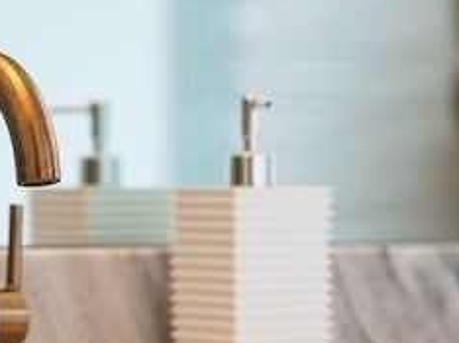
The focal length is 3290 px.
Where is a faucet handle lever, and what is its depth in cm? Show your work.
Location: (14, 247)
Edge pixels: (14, 202), (14, 289)
Span in the image = 289 − 202 = 87 px
Physical span ≈ 4.8 cm
Distance = focal length × physical span / span in the image = 3290 × 4.8 / 87 = 181.5 cm
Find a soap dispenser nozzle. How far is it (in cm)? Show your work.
Location: (252, 155)
Edge pixels: (252, 187), (254, 95)
Span in the image = √((254 − 252)² + (187 − 95)²) = 92 px
Physical span ≈ 5.4 cm
Distance = focal length × physical span / span in the image = 3290 × 5.4 / 92 = 193.1 cm
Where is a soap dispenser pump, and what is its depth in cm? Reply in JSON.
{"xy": [252, 287], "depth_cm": 191.9}
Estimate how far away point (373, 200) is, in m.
2.135
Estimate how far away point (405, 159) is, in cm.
215.3
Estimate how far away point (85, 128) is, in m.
1.993
